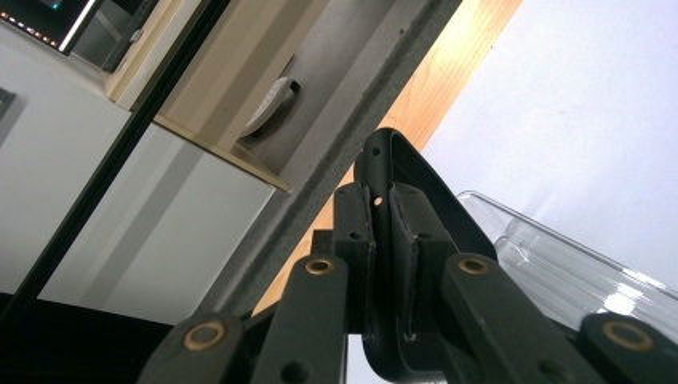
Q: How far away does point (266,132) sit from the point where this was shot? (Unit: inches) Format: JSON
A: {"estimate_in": 73.3}
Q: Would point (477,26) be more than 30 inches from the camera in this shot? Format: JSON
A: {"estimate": false}
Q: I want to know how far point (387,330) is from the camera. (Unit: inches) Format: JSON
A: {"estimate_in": 3.4}
